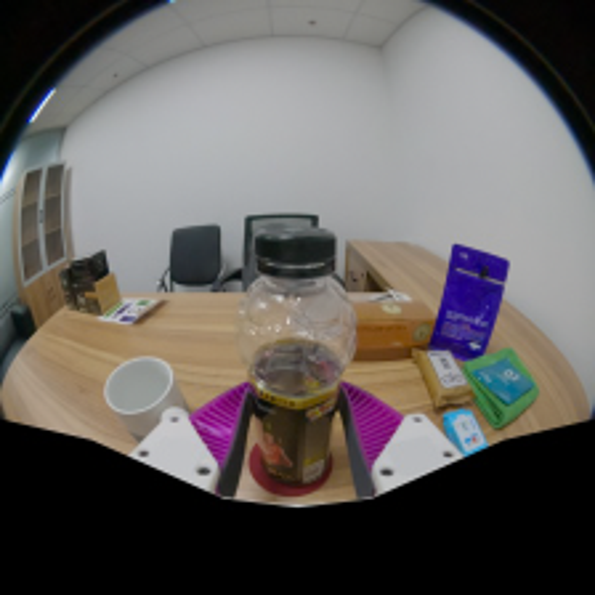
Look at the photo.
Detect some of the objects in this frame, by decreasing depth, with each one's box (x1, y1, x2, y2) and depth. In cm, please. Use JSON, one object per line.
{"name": "black office chair", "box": [157, 226, 226, 292], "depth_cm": 136.0}
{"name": "black office chair", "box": [215, 212, 319, 290], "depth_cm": 124.5}
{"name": "white printed booklet", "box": [98, 298, 162, 324], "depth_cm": 51.0}
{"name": "brown cardboard box", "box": [353, 300, 436, 361], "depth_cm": 33.7}
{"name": "purple pouch", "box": [430, 244, 510, 361], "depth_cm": 31.8}
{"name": "brown snack packet", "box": [412, 348, 473, 409], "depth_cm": 27.0}
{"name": "white mug", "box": [104, 356, 189, 441], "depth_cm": 21.4}
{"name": "blue small packet", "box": [444, 409, 489, 457], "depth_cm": 19.0}
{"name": "red round coaster", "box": [250, 444, 332, 497], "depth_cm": 16.8}
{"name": "clear plastic bottle", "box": [236, 228, 356, 483], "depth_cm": 9.6}

